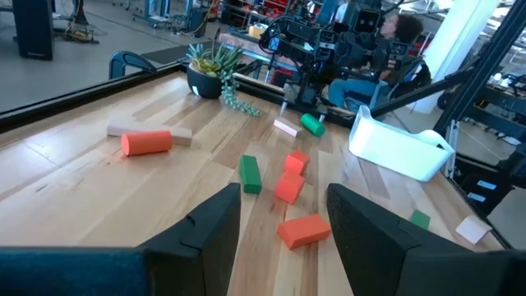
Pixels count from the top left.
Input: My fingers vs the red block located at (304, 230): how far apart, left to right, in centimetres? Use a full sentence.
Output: Measured left/right from the fingertips, the red block located at (304, 230) sits 3.6cm right.
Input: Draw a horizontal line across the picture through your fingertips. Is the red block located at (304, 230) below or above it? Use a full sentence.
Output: In the picture, the red block located at (304, 230) is below the fingertips.
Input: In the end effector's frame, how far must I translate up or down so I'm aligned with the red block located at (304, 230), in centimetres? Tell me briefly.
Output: You'd move 13.9cm down.
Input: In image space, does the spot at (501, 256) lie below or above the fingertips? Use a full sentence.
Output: The spot at (501, 256) appears below the fingertips in the 2D image.
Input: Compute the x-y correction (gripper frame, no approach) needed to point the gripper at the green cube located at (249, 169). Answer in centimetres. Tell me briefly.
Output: It's 3.3cm left and 10.4cm down.
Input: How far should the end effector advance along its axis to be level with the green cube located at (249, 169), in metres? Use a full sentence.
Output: For the fingertips to be even with the green cube located at (249, 169), the arm must advance 0.261m.
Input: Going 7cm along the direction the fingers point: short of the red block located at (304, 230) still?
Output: yes
